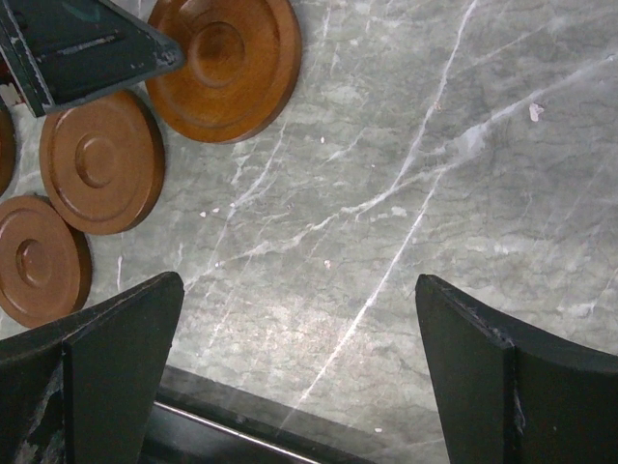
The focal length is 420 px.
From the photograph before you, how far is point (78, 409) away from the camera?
0.086 m

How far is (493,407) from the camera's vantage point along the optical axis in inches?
3.29

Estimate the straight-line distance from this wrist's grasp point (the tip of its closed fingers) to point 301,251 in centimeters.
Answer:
11.6

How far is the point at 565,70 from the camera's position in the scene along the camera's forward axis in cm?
20.4

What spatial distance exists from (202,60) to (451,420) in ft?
0.815

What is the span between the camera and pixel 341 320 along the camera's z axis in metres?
0.261

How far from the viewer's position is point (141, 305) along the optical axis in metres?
0.117

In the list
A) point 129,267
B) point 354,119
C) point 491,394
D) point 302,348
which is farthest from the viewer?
point 129,267

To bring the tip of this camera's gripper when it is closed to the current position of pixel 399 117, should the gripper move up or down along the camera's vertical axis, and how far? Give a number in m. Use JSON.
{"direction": "up", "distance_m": 0.082}

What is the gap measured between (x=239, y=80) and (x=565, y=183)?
0.632 feet

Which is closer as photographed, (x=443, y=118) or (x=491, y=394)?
(x=491, y=394)

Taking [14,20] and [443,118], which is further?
[443,118]

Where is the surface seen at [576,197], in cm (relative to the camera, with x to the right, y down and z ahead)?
(13.6, -1.7, 20.9)

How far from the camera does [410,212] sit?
239 mm

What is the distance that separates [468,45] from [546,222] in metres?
0.101

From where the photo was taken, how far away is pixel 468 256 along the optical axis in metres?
0.230

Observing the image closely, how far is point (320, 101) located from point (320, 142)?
24 millimetres

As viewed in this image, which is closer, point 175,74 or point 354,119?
point 354,119

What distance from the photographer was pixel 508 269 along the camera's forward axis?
0.734 feet

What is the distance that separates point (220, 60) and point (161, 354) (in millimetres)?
197

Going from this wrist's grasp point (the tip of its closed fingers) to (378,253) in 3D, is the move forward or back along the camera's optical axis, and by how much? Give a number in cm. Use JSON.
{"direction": "forward", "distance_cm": 9.8}

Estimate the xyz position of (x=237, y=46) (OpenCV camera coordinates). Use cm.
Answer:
(-4.4, -11.4, 25.7)

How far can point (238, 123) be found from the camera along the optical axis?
26.1cm

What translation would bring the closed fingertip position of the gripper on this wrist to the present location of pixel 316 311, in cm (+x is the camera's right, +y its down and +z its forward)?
(0.8, 3.2, 11.7)

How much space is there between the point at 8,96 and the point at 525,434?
23.4 cm

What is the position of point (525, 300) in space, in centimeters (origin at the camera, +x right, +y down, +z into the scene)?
(11.6, 3.6, 22.2)

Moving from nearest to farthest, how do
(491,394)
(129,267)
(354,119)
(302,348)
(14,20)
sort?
(491,394) < (14,20) < (354,119) < (302,348) < (129,267)
